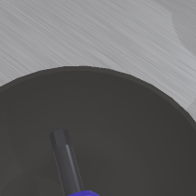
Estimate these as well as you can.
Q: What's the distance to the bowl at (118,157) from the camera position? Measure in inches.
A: Close to 8.3 inches.
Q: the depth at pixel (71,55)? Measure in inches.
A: The camera is 9.6 inches from pixel (71,55).
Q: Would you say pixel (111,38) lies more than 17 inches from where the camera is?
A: No
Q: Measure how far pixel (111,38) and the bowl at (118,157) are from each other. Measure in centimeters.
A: About 8.3 centimeters apart.
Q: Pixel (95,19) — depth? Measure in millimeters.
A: Its depth is about 258 millimeters.
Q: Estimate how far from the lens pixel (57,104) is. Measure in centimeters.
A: The depth is 20.9 centimeters.
